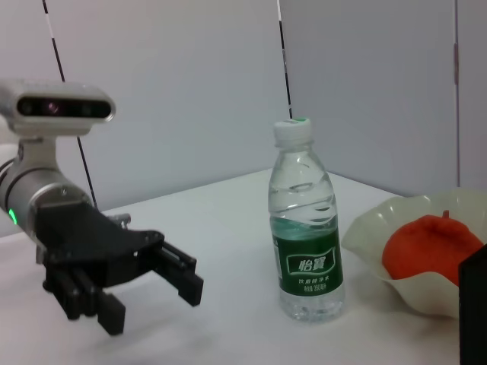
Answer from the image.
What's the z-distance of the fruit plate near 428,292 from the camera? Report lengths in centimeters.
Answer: Roughly 36.2 cm.
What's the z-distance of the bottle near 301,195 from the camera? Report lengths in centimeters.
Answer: Roughly 38.2 cm.
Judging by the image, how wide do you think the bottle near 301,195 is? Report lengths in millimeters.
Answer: Roughly 58 mm.
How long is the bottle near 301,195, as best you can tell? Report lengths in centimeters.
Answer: Roughly 18.1 cm.
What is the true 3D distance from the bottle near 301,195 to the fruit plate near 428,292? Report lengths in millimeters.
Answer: Roughly 123 mm.
